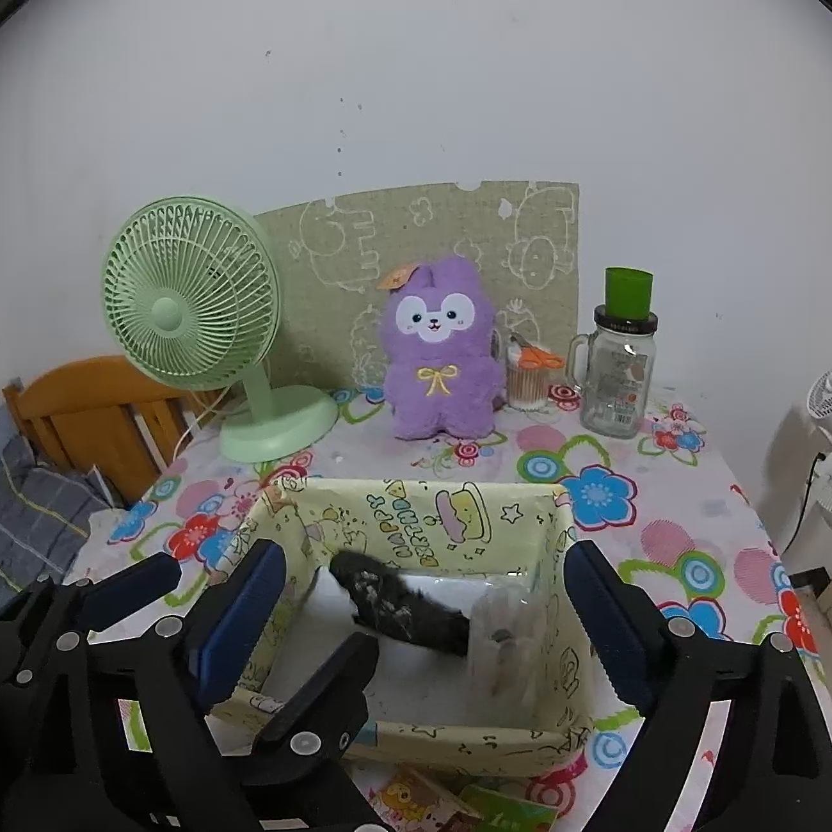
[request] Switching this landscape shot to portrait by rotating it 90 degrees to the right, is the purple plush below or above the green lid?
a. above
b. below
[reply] a
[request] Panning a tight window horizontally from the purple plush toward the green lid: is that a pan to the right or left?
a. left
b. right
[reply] b
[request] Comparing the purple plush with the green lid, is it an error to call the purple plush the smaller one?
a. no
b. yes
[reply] b
